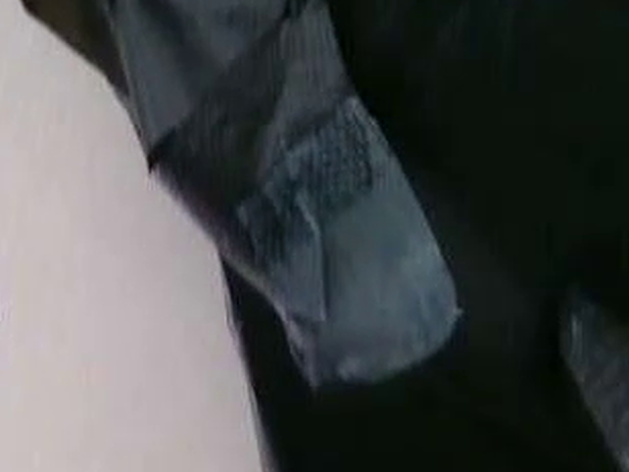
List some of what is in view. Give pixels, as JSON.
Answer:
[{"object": "knot", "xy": [250, 105]}]

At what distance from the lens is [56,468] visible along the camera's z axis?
279 mm

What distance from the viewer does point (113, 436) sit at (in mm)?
265

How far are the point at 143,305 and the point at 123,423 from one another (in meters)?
0.052

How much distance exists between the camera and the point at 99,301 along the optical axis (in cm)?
23.2

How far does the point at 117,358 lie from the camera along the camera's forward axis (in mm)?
244

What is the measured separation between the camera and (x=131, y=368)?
0.245 meters

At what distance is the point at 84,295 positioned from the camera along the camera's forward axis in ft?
0.760

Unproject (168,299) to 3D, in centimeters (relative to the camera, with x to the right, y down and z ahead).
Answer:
(-5.2, 1.7, 22.7)

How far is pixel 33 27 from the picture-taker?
18.6 centimetres

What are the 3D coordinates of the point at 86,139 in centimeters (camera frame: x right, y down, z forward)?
(-7.2, -2.3, 20.2)

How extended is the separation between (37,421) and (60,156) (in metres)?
0.107

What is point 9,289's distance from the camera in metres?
0.234
